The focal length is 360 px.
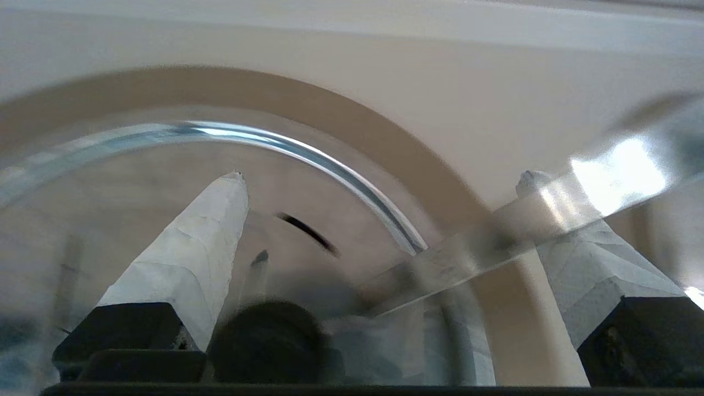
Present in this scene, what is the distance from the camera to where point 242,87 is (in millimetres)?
208

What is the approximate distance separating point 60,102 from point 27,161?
3.6 centimetres

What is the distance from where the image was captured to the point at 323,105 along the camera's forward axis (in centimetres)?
21.0

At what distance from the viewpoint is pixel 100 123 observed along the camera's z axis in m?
0.190

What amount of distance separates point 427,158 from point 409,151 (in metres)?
0.011

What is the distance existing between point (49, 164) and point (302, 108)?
0.133 meters

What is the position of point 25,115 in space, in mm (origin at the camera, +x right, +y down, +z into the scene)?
(-169, -45, 184)

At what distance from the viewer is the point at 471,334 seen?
17.2cm

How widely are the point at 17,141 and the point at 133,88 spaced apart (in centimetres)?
6.0

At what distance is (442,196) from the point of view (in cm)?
20.0

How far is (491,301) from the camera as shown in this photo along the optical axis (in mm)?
182

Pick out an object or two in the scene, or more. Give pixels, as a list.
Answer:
- black knob (269,341)
- rod (495,236)

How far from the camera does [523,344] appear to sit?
174mm

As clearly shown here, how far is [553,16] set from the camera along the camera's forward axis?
0.288 metres

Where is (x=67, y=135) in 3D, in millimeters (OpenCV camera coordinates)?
(-148, -35, 184)
